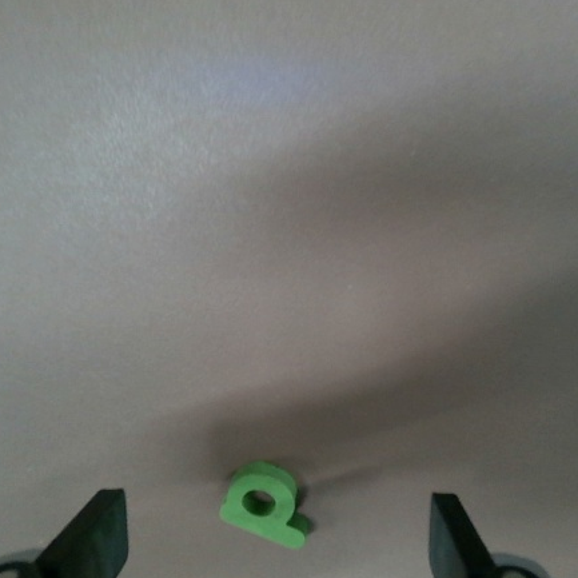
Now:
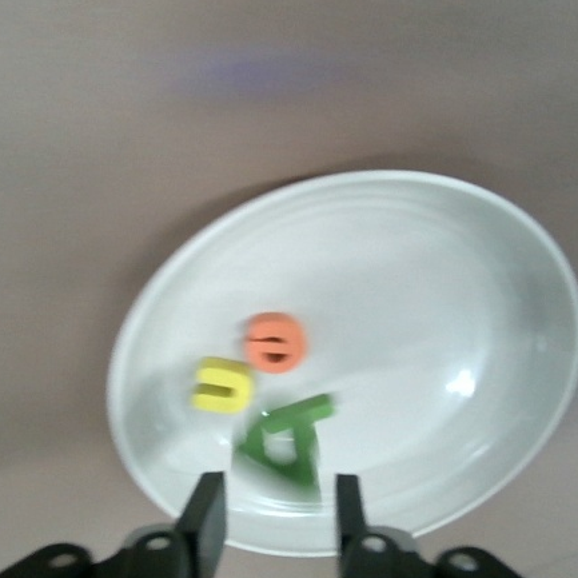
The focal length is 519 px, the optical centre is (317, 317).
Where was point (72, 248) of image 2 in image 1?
out of view
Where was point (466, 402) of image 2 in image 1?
out of view
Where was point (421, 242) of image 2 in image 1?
out of view
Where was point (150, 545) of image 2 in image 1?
on the gripper
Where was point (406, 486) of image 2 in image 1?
out of view
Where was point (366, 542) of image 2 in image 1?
on the gripper
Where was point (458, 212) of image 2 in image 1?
out of view
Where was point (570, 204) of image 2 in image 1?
out of view
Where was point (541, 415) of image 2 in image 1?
out of view
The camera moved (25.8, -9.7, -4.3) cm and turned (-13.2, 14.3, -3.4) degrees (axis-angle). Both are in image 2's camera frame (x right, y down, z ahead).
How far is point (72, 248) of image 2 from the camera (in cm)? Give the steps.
Match in image 1: out of view, so can't triangulate
Depth by eye ≈ 19.0 cm
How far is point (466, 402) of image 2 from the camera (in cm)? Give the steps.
Match in image 1: out of view, so can't triangulate
Depth by eye ≈ 25.5 cm
